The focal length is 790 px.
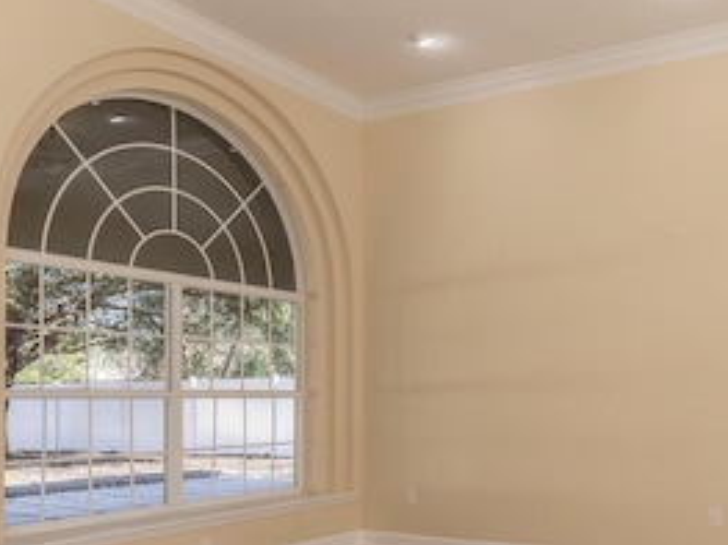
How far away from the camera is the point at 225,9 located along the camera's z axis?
5.25m

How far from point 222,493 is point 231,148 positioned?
2.42m

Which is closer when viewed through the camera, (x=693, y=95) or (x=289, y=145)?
(x=693, y=95)

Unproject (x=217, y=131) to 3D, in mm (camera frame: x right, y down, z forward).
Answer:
(-926, -921, 5916)

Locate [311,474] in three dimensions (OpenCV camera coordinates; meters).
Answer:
(-0.37, 1.57, 6.13)

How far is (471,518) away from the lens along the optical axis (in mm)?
5525

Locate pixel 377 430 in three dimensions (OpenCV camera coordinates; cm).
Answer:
(13, 125, 616)

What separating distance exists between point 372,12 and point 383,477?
10.8 feet

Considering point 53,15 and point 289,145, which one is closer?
point 53,15

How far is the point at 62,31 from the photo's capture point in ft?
15.5

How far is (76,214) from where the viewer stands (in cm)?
501

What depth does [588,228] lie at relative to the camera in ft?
17.3

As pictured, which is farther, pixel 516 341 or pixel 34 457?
pixel 516 341

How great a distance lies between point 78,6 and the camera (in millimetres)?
4806

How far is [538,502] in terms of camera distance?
5214 mm

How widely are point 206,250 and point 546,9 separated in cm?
271

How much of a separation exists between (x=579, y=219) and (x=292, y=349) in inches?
95.5

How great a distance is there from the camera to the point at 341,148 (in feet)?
21.1

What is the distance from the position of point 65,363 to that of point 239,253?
1521mm

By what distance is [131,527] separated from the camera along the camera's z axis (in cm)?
473

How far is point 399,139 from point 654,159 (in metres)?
2.09
